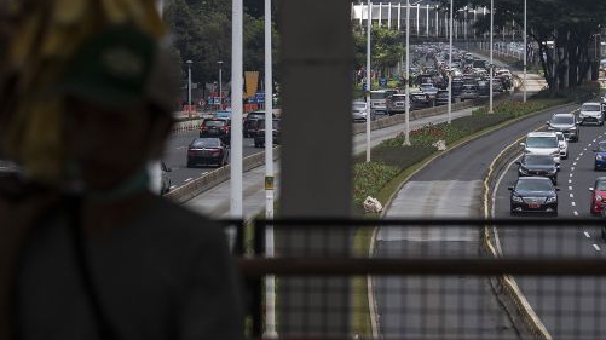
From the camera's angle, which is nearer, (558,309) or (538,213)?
(558,309)

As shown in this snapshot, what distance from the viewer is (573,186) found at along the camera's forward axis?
207ft

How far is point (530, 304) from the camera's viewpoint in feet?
32.1

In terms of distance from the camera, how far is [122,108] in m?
3.76

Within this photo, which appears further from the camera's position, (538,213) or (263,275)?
(538,213)

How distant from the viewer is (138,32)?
3749 mm

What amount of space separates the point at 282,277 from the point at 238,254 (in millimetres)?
220

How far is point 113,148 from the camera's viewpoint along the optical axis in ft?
12.6

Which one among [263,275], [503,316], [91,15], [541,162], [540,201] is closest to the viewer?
[91,15]

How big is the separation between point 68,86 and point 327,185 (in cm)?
416

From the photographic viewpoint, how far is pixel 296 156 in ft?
26.0

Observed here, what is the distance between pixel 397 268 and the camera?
6.86m

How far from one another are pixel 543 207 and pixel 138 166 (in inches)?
1828

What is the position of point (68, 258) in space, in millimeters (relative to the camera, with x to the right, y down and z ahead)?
(-501, 189, 3881)

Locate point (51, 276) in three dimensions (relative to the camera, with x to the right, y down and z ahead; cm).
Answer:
(-54, 23, 390)

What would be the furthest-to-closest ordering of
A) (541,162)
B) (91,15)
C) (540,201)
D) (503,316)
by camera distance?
1. (541,162)
2. (540,201)
3. (503,316)
4. (91,15)

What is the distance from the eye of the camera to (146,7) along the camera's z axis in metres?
3.89

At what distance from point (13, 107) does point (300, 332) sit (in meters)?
3.57

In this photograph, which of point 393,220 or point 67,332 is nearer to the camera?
point 67,332

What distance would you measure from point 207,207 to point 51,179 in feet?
155

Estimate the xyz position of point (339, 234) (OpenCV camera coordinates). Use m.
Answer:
(0.14, 0.26, 7.24)

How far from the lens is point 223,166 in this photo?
71.0 m

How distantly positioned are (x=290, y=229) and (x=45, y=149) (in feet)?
11.3
